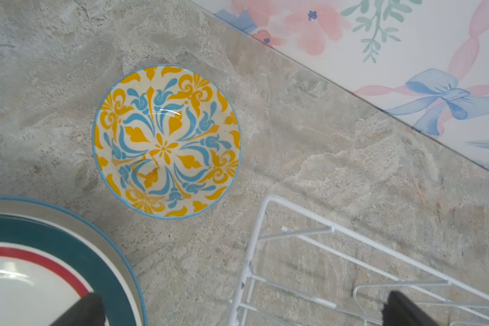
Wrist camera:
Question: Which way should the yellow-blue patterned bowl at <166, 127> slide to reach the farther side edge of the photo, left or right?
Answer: right

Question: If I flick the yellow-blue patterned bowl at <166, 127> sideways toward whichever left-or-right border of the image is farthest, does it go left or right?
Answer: right

